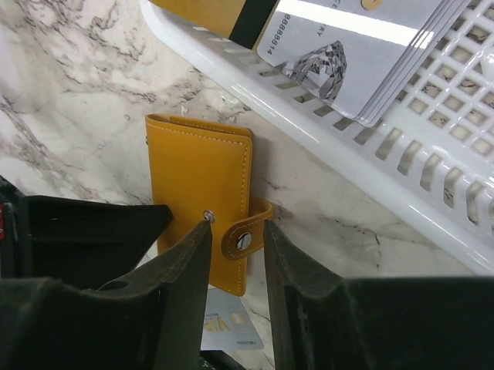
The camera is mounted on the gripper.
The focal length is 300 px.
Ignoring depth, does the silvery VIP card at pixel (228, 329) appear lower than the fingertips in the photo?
Yes.
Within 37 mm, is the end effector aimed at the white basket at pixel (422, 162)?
No
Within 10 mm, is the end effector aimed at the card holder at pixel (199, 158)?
No
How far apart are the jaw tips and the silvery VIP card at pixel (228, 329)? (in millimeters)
About 123 mm straight-line.
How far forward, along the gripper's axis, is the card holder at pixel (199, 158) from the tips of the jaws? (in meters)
Approx. 0.040 m.
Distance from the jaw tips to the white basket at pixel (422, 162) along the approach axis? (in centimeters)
It's 0.7 cm.
